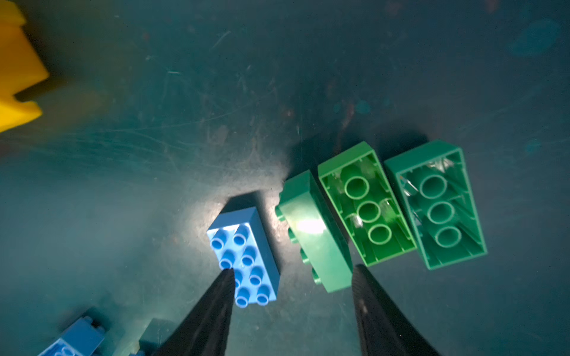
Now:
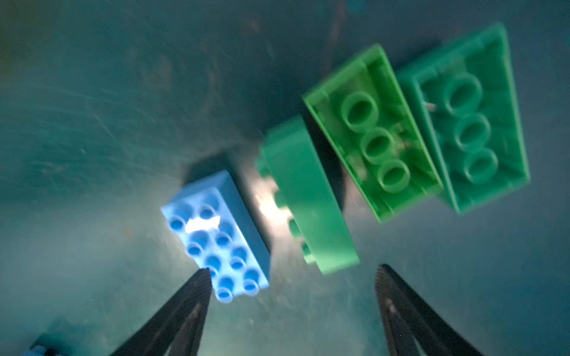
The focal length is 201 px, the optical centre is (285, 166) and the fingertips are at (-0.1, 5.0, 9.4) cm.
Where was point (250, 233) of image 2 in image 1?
[267, 257]
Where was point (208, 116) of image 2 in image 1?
[248, 167]
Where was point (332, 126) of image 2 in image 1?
[334, 192]
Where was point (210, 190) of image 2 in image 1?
[243, 223]
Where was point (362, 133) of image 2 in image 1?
[356, 199]
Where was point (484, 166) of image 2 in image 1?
[450, 235]
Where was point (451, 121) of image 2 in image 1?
[424, 200]
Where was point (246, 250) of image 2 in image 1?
[263, 270]
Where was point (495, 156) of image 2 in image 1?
[458, 230]
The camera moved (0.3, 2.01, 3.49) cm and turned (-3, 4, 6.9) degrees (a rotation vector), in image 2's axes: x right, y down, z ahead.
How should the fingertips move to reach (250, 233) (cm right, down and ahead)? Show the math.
Match in image 1: (267, 257)
Lens distortion: small, but non-square pixels can throw off triangulation
Depth by eye ≈ 11.0 cm
Right of the camera ≈ -1.9 cm
Down from the camera ≈ 3.4 cm
Offset = (right, down, depth) − fingertips = (-1.9, 3.4, 11.0) − (-0.1, 5.0, 9.4) = (-1.8, -1.6, 1.6) cm
Would the fingertips close on that exact spot? no
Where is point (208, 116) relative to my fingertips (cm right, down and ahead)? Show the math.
Match in image 1: (248, 167)
Lens distortion: small
Without the rotation = (248, 167) rotated by (3, -4, -6.9) degrees = (233, 162)
Disparity in y = 162 − 116 = 46 px
Pixels from centre = 162 − 166 = -4 px
Depth = (focal length × move down − pixels from centre × move ahead) ÷ disparity = (201 × 2.01 − (-4) × 3.49) ÷ 46 = (404.01 − (-13.96)) ÷ 46 = 417.97 ÷ 46 = 9.1 cm
Right of the camera ≈ -3.5 cm
Down from the camera ≈ -2.1 cm
Offset = (right, down, depth) − fingertips = (-3.5, -2.1, 9.1) − (-0.1, 5.0, 9.4) = (-3.4, -7.1, -0.3) cm
Would the fingertips close on that exact spot? no
